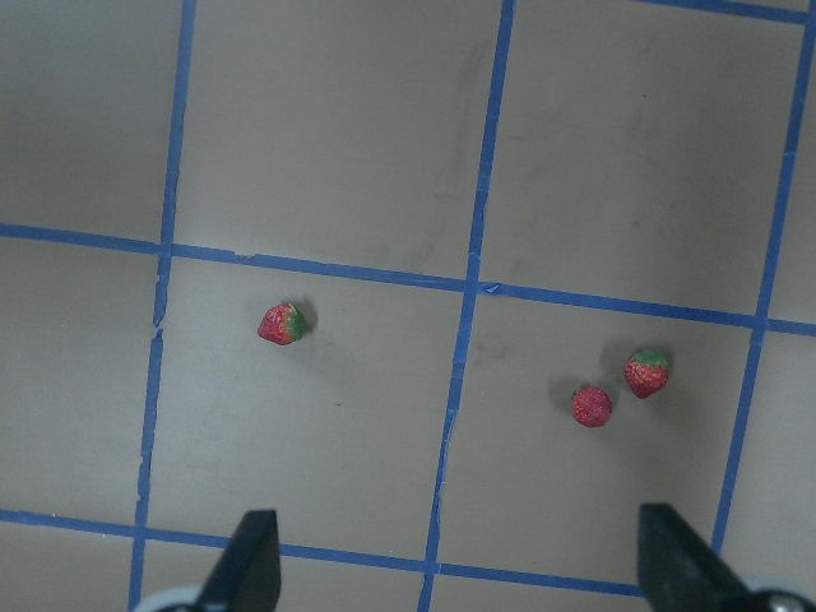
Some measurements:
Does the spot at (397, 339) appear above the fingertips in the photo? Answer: Yes.
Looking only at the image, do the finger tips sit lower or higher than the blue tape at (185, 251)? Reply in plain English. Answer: The finger tips are lower in the image.
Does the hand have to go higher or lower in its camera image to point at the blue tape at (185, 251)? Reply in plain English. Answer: Should be up.
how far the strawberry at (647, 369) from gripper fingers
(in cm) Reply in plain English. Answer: roughly 33.8 centimetres
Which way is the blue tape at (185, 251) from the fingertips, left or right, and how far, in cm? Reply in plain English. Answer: 19.2 centimetres left or so.
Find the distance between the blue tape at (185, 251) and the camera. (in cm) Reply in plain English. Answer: Estimated at 46.6 centimetres.
